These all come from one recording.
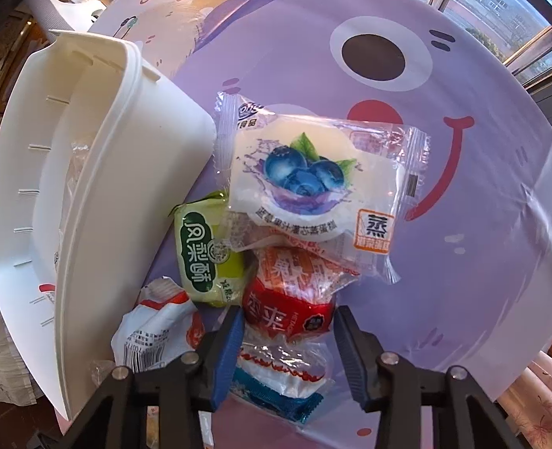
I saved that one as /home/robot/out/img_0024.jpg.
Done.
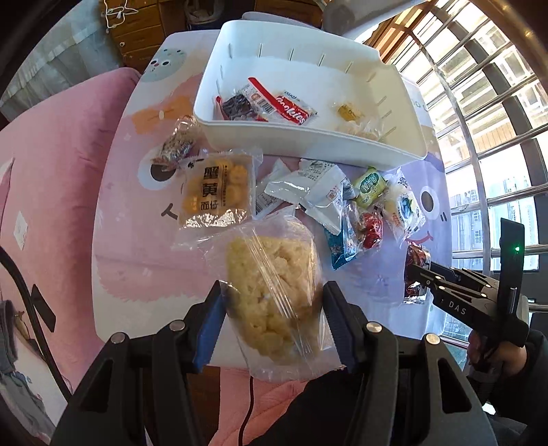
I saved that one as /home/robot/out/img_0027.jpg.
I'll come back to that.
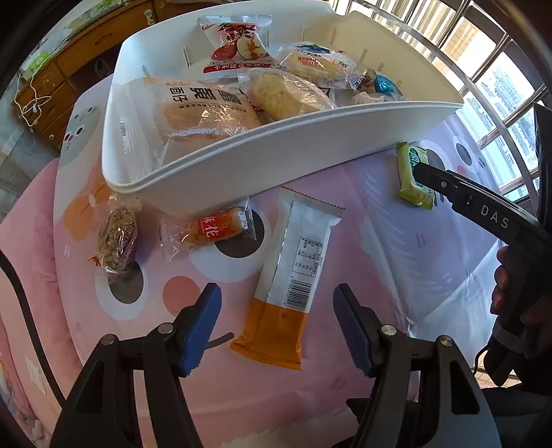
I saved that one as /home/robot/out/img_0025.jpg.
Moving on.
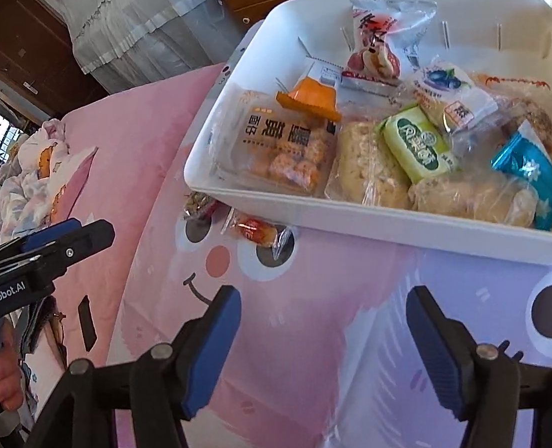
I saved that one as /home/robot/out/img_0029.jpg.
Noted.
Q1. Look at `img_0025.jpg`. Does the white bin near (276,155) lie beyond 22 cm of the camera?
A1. No

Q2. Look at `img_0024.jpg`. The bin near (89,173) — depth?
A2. Approximately 6.2 cm

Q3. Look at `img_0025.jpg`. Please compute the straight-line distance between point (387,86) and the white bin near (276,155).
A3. Approximately 17.3 cm

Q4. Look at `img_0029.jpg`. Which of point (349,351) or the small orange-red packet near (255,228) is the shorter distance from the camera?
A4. Point (349,351)

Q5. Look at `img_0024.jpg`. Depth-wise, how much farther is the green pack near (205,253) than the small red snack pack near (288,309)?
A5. Approximately 2.9 cm

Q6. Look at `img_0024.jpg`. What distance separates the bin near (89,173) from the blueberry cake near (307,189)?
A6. Approximately 8.0 cm

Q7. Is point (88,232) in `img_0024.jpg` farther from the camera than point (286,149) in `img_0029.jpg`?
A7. No

